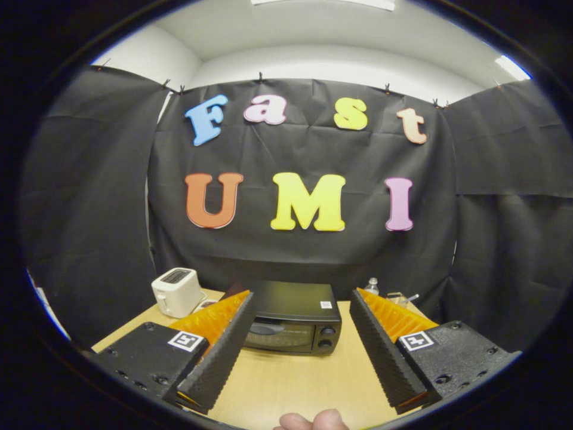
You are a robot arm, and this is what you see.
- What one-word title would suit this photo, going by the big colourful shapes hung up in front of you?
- Letters
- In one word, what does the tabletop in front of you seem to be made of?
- Wood
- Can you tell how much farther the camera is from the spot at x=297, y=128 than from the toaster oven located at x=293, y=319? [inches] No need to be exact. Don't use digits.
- twenty inches
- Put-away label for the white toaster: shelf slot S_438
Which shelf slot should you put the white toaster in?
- Slot S_438
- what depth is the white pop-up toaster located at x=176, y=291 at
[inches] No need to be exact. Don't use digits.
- twenty-one inches
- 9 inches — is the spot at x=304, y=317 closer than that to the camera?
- no
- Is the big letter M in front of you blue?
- No, it's yellow.
